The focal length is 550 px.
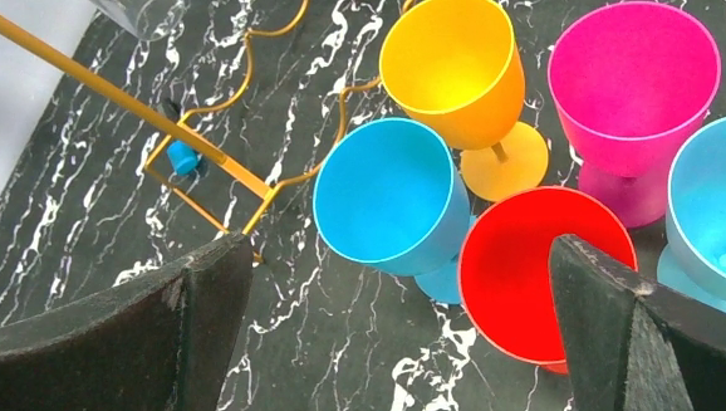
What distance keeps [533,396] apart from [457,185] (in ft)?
0.610

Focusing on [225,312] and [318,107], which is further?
[318,107]

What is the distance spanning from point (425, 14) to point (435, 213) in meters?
0.137

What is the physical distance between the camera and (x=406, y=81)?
1.137 ft

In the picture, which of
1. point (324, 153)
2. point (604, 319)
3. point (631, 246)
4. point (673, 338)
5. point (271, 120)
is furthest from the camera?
point (271, 120)

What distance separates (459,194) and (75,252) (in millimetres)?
494

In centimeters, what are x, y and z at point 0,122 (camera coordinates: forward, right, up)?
(72.5, -44.7, 10.5)

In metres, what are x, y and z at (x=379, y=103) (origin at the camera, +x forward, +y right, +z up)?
(0.524, 0.018, 0.098)

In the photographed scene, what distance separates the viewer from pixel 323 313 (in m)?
0.476

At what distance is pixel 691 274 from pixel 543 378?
0.160 meters

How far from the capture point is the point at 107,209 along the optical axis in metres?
0.629

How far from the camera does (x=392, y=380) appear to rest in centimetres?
43.1

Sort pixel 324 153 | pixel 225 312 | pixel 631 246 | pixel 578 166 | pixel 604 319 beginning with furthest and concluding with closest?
pixel 324 153 > pixel 578 166 > pixel 631 246 > pixel 225 312 > pixel 604 319

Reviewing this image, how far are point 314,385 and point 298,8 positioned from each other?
1.317 feet

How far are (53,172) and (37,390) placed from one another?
0.701 metres

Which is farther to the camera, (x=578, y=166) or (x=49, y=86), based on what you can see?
(x=49, y=86)

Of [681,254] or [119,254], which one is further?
[119,254]

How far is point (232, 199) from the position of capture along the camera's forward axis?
22.02 inches

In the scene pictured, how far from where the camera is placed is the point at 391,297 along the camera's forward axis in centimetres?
45.4

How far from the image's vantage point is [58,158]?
69.4cm

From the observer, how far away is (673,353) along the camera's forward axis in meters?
0.074

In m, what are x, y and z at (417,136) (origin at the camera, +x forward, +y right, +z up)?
(0.316, 0.033, 0.041)

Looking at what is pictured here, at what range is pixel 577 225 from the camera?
27.0 cm
